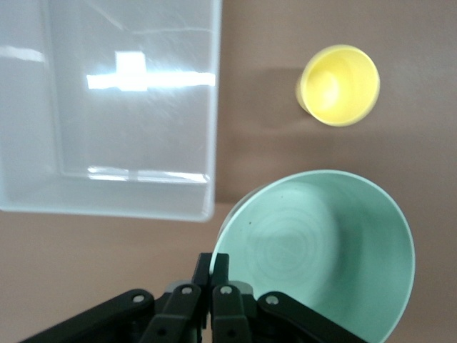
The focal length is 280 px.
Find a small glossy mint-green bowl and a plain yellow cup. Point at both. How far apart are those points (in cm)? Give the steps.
Small glossy mint-green bowl: pixel (321, 237), depth ≈ 20.6 cm
Plain yellow cup: pixel (337, 89), depth ≈ 35.2 cm
Offset across the image ≈ 17.0 cm
Depth offset = 35.2 - 20.6 = 14.6 cm
Total distance = √(offset across the image² + depth offset²) = √(17.0² + 14.6²) = 22.4 cm
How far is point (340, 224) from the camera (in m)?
0.199
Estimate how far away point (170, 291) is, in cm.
12.3
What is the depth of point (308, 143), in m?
0.375
